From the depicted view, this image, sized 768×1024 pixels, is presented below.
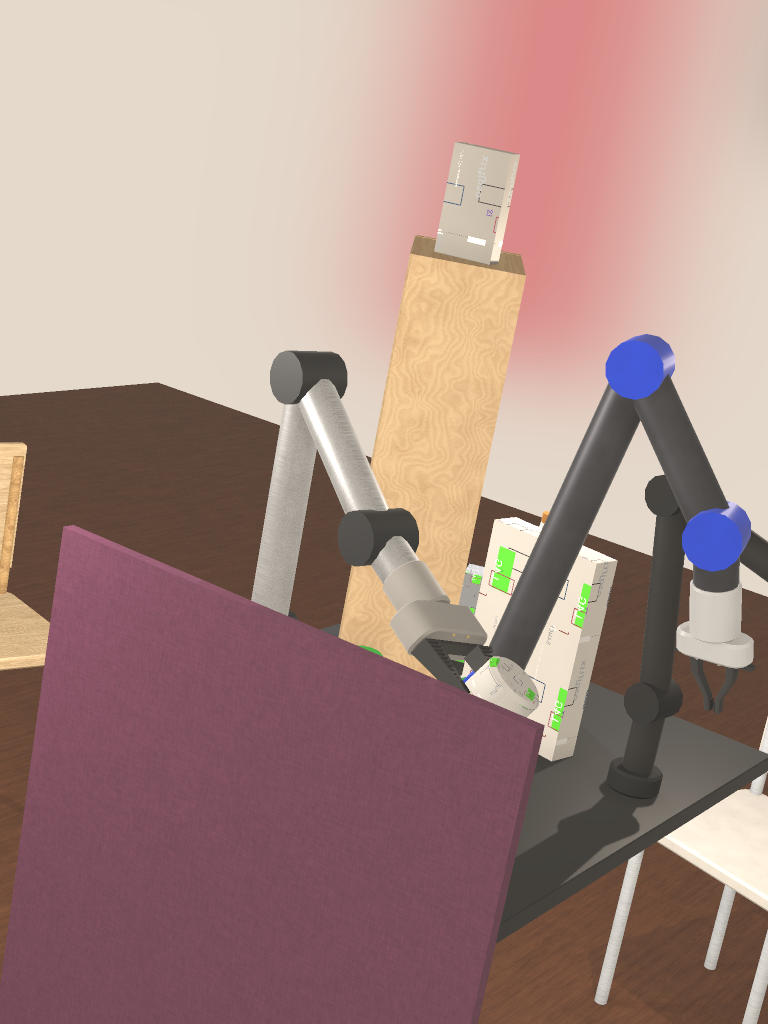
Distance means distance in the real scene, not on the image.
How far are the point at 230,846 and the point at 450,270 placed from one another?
91.3 centimetres

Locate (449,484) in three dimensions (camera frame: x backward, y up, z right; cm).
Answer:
(-266.1, 4.3, 10.2)

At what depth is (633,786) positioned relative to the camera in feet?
8.40

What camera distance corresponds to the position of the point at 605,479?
2341mm

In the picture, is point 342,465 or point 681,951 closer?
point 342,465

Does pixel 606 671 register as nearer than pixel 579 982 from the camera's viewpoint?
No

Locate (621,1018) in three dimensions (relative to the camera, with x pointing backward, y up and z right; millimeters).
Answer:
(-3774, -1121, 526)

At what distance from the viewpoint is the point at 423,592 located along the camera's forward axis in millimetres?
2236

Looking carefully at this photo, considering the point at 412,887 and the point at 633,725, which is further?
the point at 633,725

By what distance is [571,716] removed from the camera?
104.09 inches

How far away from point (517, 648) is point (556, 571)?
12.8 cm

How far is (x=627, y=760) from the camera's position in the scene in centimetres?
257.9

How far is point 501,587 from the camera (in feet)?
8.84

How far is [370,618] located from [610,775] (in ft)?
1.49

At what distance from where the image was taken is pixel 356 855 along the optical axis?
7.169 feet

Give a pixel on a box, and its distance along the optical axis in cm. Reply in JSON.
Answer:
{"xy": [476, 203], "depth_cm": 261.0}

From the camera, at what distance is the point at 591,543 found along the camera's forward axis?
754.3 cm

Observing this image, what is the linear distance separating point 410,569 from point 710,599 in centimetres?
40.2
